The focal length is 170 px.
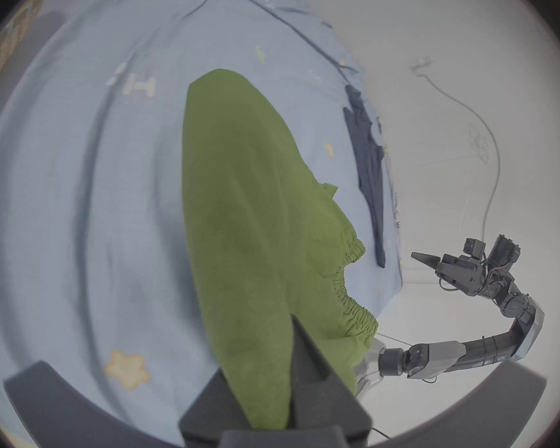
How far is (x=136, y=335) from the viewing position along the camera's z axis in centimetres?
8.6

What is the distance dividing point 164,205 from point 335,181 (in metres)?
0.30

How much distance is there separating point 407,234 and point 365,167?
55.8 cm

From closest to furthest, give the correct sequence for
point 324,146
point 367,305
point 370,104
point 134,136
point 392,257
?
point 134,136
point 324,146
point 367,305
point 392,257
point 370,104

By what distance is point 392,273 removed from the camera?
629 millimetres

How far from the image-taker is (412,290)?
69.2cm

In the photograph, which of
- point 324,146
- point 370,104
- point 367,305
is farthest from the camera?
point 370,104

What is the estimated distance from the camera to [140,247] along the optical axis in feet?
0.33

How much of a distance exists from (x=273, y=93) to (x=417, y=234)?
35.85 inches

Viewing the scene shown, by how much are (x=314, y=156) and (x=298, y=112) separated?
8.6cm

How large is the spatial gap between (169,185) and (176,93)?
0.10 m

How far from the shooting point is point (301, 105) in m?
0.28

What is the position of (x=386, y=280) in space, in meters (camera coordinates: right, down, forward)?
(0.407, 0.210, 0.557)

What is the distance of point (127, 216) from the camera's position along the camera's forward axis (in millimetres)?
97

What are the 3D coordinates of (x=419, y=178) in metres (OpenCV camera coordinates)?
(0.746, -0.250, 0.738)

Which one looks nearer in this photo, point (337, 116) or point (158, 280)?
point (158, 280)

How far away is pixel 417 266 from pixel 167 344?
1.00m

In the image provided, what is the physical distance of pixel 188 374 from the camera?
0.10m

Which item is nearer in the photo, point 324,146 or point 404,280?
point 324,146

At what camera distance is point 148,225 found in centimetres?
10.7

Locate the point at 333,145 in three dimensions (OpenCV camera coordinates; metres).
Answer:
(0.119, -0.174, 0.348)

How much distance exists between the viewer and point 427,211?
2.288ft

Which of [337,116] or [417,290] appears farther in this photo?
[417,290]
